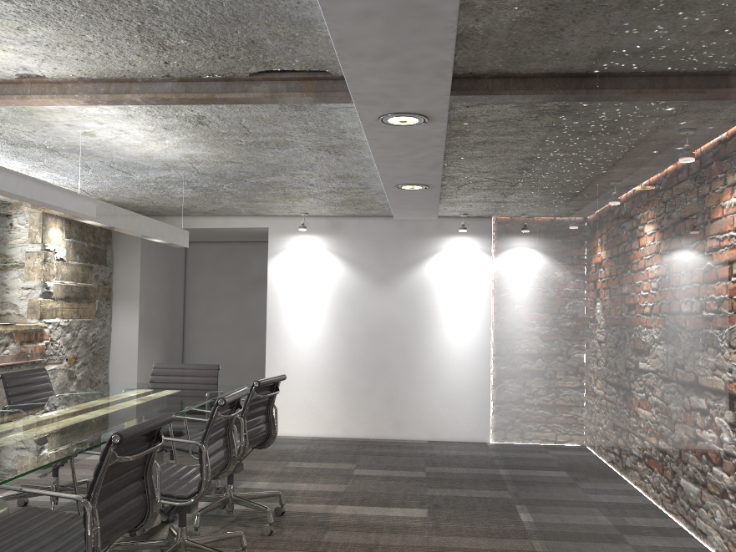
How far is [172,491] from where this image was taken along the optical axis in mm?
3143

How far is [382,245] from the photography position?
7195mm

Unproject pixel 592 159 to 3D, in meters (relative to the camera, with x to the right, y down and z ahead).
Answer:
(0.83, -0.43, 2.76)

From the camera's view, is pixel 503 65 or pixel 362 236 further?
pixel 362 236

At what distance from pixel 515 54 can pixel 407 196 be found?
243cm

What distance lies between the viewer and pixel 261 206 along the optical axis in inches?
263

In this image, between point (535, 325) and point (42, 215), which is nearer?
point (535, 325)

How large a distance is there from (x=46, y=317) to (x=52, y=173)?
1.48 meters

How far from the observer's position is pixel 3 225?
608 cm

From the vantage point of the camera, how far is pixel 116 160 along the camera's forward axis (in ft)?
15.5

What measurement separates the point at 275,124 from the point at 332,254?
3.54 m

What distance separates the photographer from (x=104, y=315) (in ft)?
23.6

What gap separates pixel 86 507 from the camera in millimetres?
2139

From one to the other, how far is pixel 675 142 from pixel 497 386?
4702 mm

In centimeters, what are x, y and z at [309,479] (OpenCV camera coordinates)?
(-42, 147, 531)

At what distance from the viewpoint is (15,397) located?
13.6 ft

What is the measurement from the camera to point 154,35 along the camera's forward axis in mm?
2561

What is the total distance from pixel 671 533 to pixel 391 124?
1.95 metres

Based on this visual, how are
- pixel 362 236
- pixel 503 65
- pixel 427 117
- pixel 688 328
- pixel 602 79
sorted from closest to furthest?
pixel 688 328, pixel 602 79, pixel 503 65, pixel 427 117, pixel 362 236

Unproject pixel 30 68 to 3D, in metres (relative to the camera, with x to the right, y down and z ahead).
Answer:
(-1.33, -0.82, 2.92)

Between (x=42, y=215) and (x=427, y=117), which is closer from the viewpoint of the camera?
(x=427, y=117)

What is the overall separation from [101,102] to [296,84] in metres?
0.82

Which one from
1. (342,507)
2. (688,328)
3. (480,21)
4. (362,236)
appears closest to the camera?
(688,328)
